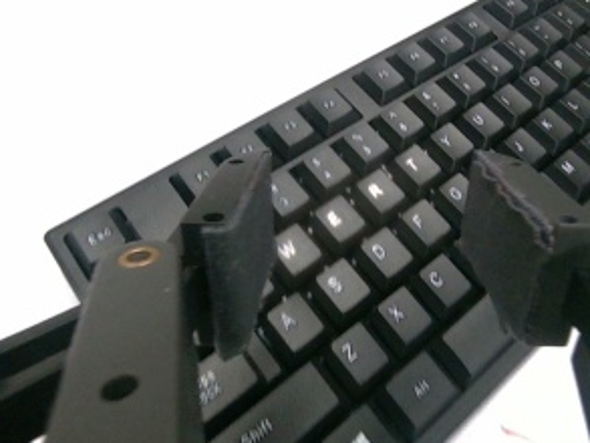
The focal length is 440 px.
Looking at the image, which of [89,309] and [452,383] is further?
[452,383]

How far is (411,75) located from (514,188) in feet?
0.358

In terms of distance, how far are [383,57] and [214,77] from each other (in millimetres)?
77

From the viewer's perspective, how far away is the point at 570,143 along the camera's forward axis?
17.3cm

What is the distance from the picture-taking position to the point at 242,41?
0.710ft

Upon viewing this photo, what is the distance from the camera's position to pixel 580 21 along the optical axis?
19.9 cm

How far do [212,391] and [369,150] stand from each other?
98 millimetres

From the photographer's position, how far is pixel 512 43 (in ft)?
0.627

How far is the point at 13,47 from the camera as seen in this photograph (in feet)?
0.688

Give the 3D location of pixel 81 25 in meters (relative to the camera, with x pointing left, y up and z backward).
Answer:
(0.101, 0.094, -0.218)

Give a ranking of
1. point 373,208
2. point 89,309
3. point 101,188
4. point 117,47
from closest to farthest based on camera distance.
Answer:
1. point 89,309
2. point 373,208
3. point 101,188
4. point 117,47

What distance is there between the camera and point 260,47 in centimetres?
21.5

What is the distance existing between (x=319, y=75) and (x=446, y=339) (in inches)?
5.31

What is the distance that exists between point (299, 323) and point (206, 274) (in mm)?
56

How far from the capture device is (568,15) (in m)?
0.201

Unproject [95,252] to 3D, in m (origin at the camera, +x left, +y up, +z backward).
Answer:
(0.062, -0.010, -0.143)

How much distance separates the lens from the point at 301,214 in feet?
0.500

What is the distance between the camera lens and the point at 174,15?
0.736 ft

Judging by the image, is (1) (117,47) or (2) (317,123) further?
(1) (117,47)

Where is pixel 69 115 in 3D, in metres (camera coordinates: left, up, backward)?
(0.094, 0.044, -0.192)

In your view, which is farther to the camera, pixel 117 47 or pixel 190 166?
pixel 117 47

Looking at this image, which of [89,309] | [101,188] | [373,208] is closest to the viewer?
[89,309]

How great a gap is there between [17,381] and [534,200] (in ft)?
0.312
